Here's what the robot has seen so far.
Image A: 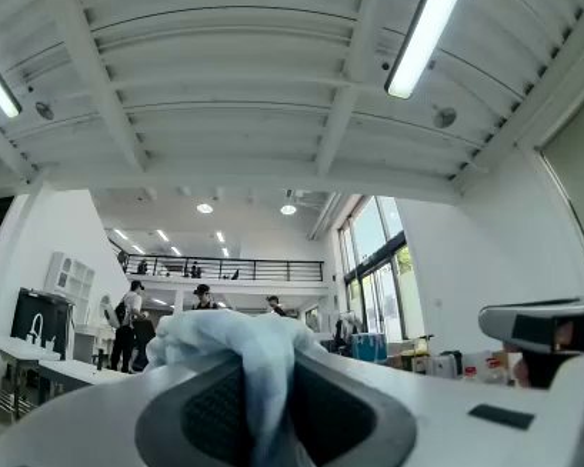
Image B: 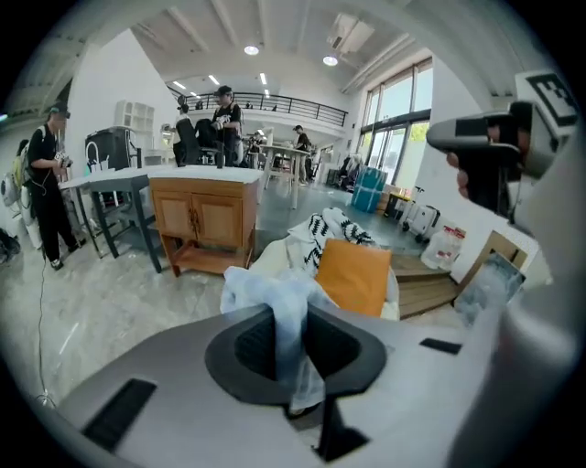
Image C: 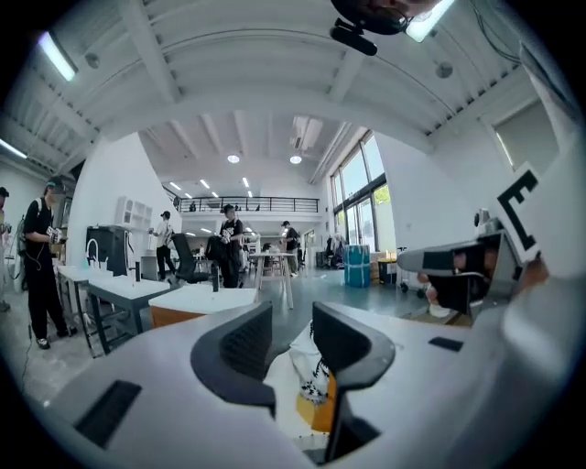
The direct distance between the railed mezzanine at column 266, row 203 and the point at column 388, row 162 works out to 5.39 m.
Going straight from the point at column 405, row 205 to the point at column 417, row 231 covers 0.62 m.
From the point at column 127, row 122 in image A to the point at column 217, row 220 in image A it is 5.96 m.
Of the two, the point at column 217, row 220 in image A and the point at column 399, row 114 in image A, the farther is the point at column 217, row 220 in image A.
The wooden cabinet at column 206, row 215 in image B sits 0.66 m from the camera.
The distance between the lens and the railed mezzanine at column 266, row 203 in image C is 6.79 m.
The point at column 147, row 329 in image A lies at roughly 1.89 m from the camera.
